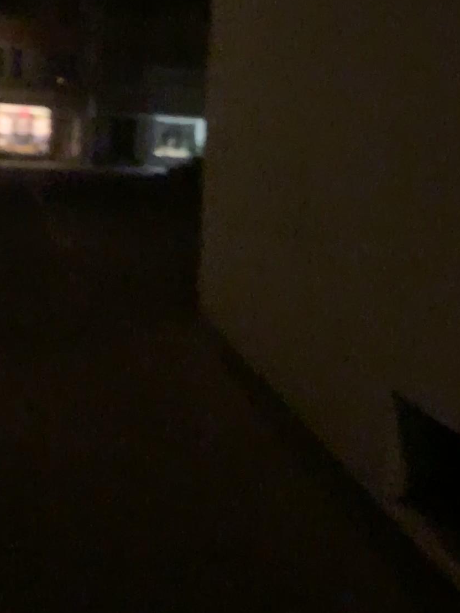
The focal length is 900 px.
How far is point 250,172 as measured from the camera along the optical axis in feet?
15.6

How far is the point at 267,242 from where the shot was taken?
4.44m

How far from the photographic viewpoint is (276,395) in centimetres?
437

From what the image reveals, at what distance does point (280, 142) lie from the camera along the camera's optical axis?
4.24 meters

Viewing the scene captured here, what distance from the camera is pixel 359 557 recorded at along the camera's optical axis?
3.02 meters

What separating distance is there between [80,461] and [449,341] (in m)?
1.77

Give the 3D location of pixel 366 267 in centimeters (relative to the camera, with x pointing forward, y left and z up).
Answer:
(322, -50, 14)

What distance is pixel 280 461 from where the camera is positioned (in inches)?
150

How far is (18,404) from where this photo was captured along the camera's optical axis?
14.5ft

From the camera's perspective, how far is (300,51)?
3929mm

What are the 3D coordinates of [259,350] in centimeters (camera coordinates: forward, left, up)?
(458, -15, -22)

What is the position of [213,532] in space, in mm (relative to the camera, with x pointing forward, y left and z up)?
(3181, 56, -791)

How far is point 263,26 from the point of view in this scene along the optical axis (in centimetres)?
449
